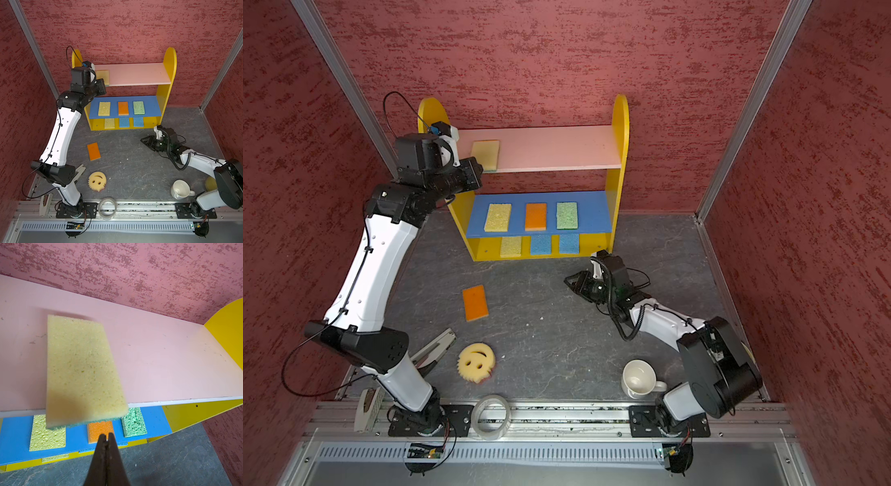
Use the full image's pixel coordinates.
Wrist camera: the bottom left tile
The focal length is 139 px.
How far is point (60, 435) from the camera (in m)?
0.331
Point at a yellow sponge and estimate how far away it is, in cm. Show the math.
Pixel: (79, 367)
Edges: (47, 372), (117, 373)
Apparent size = sqrt((117 - 47)^2 + (373 - 372)^2) = 70 px
True size: about 6.8 cm
Depth = focal length * true size / apparent size = 139 * 6.8 / 70 = 13.5 cm
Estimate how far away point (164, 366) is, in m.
0.217
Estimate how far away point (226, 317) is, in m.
0.340
